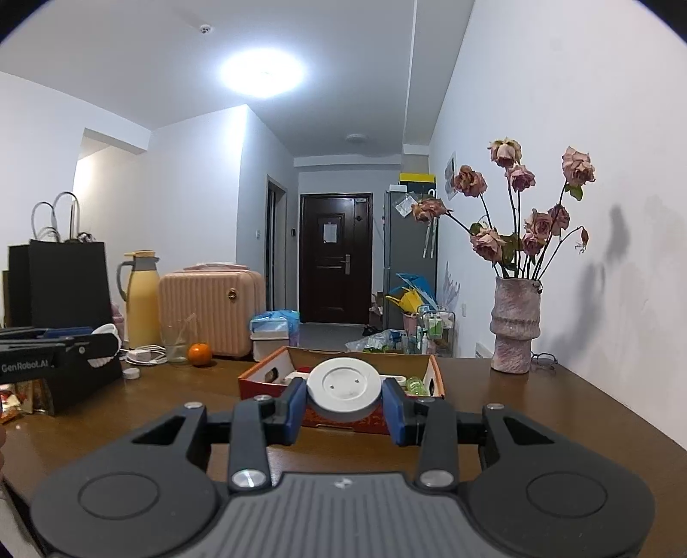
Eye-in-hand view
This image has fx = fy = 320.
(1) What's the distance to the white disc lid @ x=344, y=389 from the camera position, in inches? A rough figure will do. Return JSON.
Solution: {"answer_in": 6}
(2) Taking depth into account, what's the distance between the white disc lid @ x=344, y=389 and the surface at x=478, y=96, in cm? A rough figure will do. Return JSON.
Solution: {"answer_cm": 194}
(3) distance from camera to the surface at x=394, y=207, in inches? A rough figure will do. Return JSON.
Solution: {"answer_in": 127}
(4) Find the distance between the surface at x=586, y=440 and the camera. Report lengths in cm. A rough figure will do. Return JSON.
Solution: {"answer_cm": 38}
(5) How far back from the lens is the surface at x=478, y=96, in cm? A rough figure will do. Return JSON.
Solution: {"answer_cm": 141}
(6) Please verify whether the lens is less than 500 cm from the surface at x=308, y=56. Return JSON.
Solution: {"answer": true}
